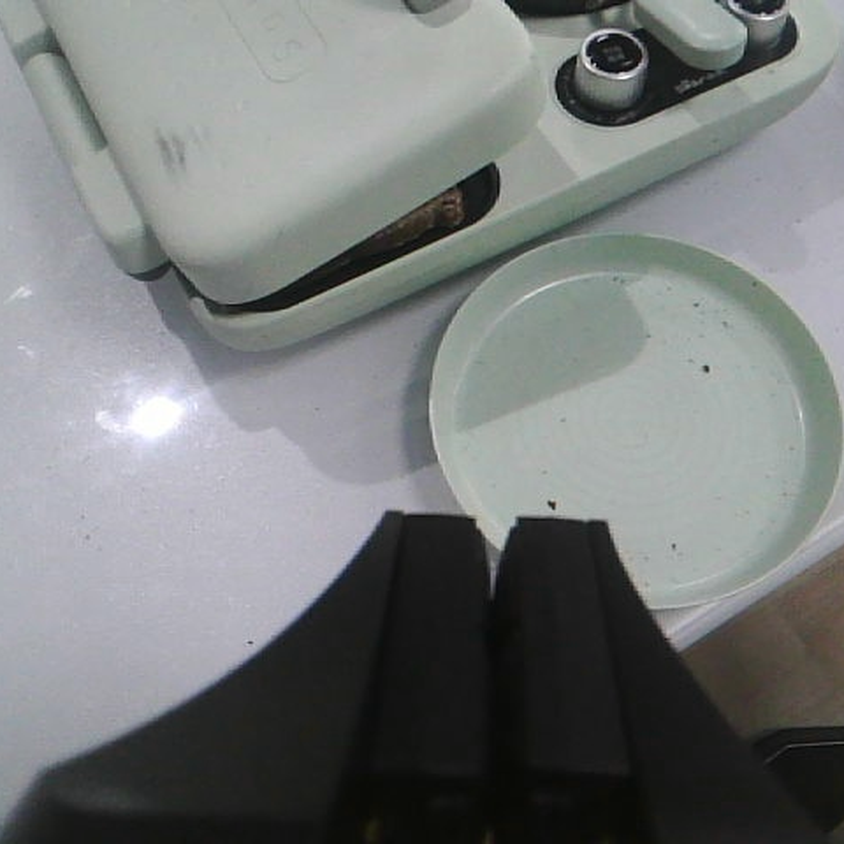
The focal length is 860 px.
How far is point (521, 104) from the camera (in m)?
0.332
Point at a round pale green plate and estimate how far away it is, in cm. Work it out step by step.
Location: (626, 382)
Edge pixels: (445, 338), (832, 488)
Size in the image = sqrt((832 - 445)^2 + (488 - 338)^2) = 415 px
Physical size ≈ 18.4 cm
Depth = focal length * physical size / size in the image = 860 * 18.4 / 415 = 38.1 cm
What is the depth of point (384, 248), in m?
0.369
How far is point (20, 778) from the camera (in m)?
0.328
